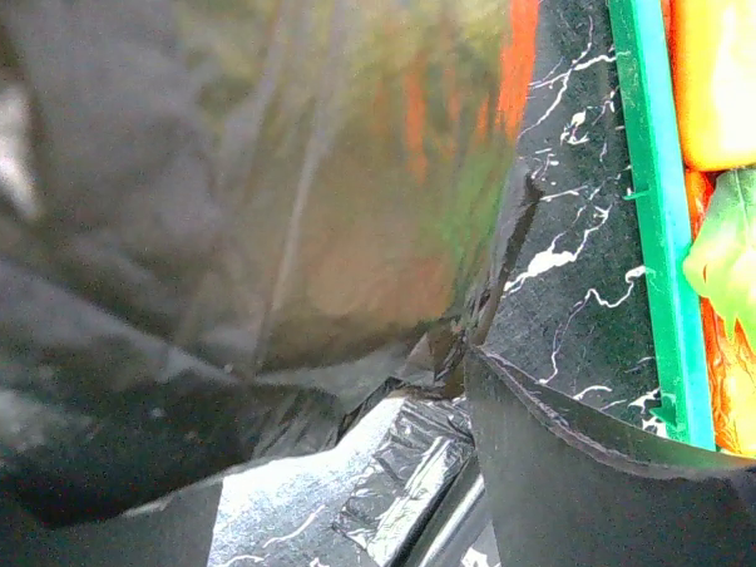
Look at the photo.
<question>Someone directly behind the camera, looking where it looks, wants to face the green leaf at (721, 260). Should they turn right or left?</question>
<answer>Right.</answer>
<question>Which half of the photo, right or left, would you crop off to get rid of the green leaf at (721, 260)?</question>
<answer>Right.</answer>
